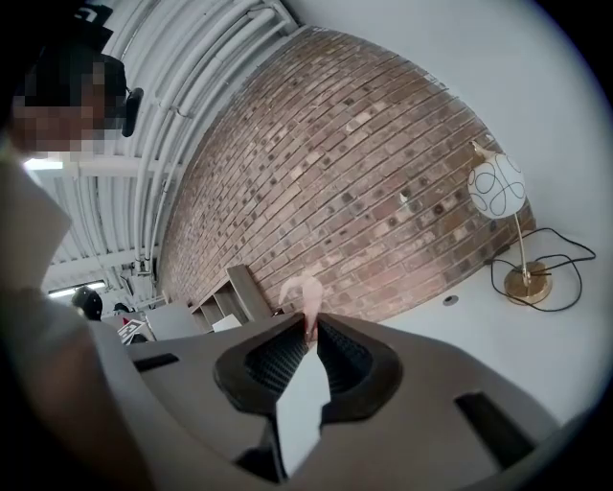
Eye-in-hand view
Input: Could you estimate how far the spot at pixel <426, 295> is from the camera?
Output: Roughly 449 mm.
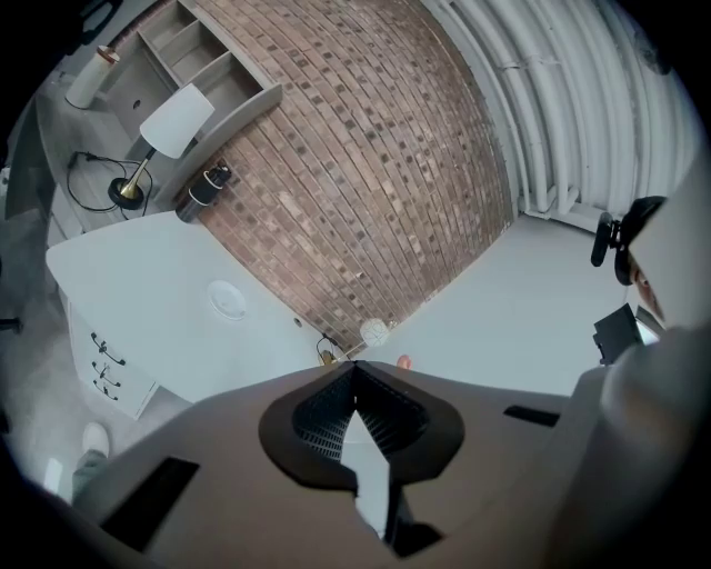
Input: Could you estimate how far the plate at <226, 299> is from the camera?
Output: Roughly 462 mm.
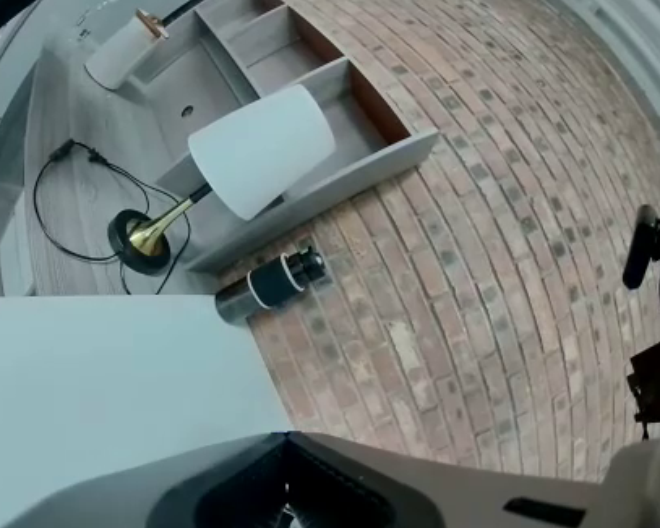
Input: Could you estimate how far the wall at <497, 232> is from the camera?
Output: Roughly 557 mm.
